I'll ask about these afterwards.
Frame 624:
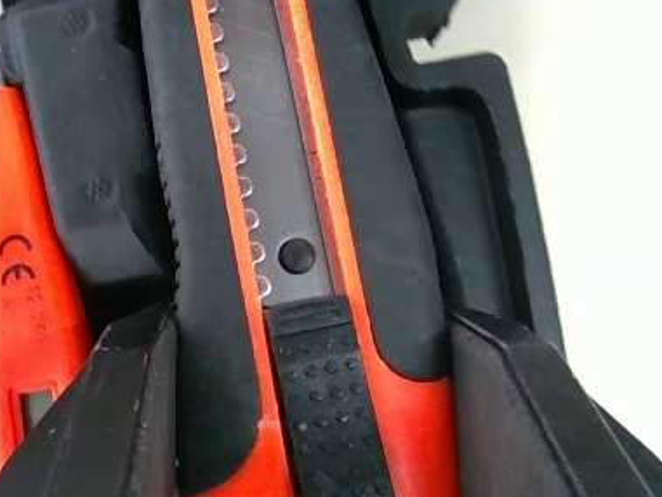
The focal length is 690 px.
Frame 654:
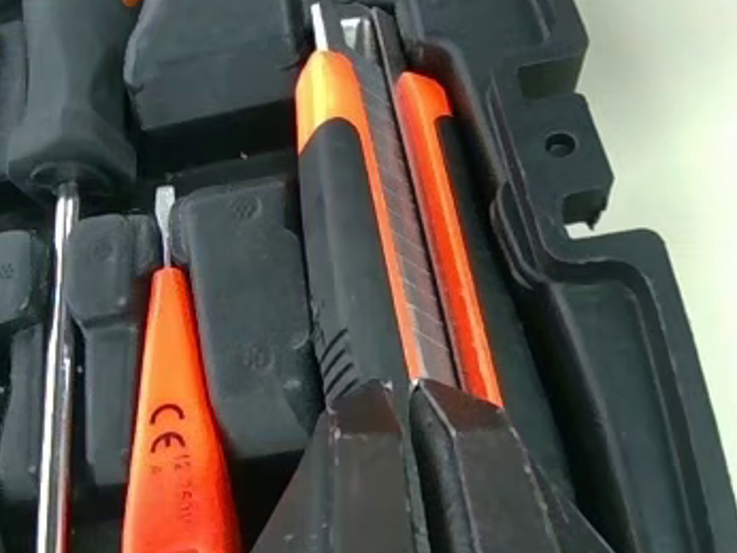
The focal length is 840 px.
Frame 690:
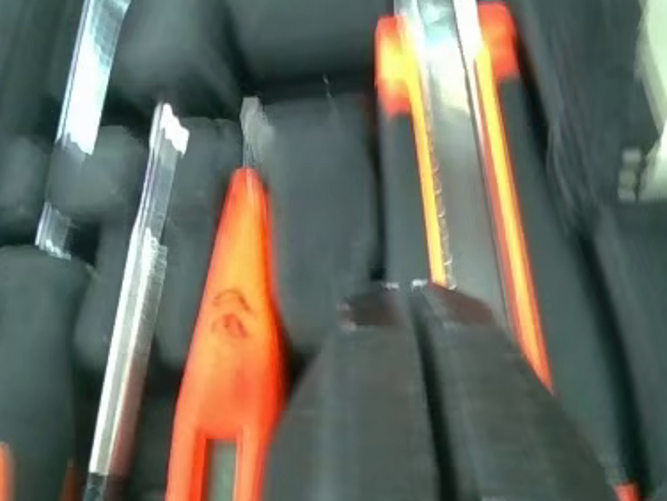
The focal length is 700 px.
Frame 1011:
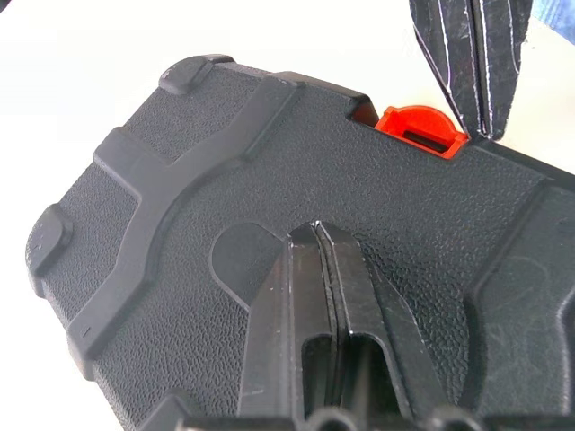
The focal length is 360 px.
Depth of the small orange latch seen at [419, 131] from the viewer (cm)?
12.4 centimeters.
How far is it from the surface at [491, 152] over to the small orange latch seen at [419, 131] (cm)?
2.6 centimeters.
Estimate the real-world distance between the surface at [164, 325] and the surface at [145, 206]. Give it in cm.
5.0 centimeters.
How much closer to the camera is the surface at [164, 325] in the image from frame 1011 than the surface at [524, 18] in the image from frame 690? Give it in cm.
2.6 centimeters.
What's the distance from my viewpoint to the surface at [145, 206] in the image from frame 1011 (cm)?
14.3 centimeters.
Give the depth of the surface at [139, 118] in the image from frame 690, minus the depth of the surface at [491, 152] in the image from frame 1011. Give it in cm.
4.8 centimeters.
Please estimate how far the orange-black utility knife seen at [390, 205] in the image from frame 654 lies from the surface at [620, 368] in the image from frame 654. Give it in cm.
4.4 centimeters.
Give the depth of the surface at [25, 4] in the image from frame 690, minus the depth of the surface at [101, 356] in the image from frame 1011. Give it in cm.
4.9 centimeters.
